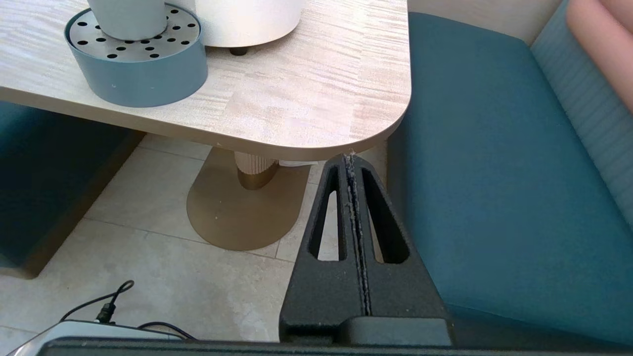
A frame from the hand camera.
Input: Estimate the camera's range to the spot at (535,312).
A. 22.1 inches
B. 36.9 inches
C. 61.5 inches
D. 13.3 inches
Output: A.
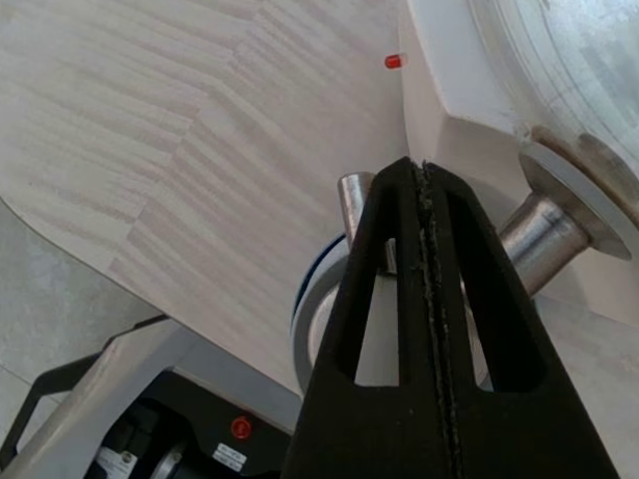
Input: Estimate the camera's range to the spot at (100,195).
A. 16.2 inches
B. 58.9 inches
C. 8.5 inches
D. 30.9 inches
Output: A.
